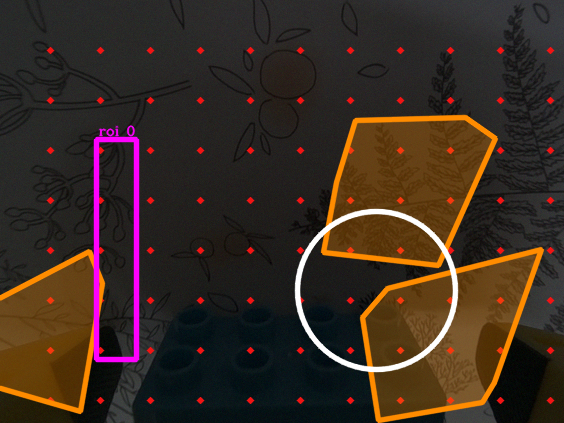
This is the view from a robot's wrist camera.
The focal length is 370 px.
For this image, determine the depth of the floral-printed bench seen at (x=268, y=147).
3.5 inches
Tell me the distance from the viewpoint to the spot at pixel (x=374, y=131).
3.5 inches
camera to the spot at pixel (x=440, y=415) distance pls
3.0 inches
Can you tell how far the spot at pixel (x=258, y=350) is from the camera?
3.3 inches
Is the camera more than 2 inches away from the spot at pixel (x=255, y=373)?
Yes
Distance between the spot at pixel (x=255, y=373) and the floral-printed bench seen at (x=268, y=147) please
2.0 inches
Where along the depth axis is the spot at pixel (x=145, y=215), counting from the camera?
3.7 inches
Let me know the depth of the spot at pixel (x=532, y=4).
3.2 inches
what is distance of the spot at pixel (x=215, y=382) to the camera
3.2 inches
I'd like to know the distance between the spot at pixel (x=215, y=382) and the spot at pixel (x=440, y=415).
1.9 inches
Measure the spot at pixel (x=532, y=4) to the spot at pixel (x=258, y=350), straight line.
3.9 inches
